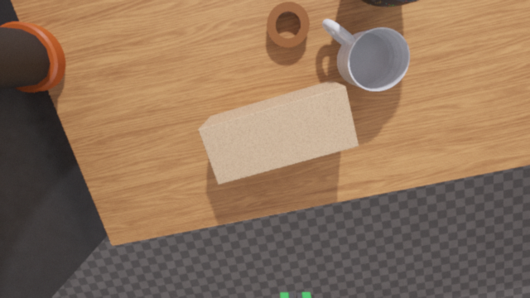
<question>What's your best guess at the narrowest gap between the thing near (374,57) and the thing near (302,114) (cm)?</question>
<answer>1.5</answer>
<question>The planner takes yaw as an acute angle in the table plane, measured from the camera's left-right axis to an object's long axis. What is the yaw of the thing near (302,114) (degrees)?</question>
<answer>16</answer>
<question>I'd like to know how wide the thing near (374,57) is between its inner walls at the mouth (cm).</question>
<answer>6.9</answer>
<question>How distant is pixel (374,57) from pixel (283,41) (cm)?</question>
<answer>12.7</answer>
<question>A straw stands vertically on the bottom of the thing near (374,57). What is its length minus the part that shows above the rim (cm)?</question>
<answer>6.2</answer>
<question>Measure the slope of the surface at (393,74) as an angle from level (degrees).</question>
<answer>90</answer>
